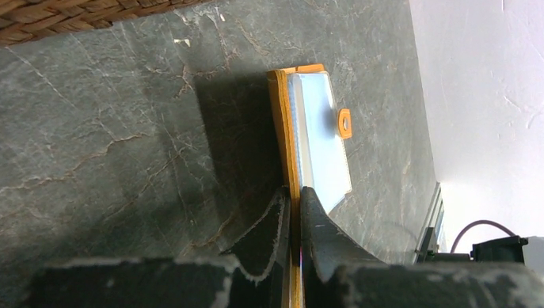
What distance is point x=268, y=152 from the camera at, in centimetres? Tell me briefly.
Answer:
Around 19.7 cm.
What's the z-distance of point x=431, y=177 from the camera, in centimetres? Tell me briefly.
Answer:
66.6 cm.
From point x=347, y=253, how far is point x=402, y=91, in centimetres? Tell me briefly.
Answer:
48.8 cm or so.
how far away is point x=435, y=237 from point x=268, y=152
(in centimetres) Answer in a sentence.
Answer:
It comes to 50.4 cm.
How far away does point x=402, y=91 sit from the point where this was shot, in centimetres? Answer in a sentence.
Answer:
I'd say 51.3 cm.
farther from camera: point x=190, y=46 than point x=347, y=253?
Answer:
yes
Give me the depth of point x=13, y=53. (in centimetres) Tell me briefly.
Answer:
Somewhere near 10.0 cm.
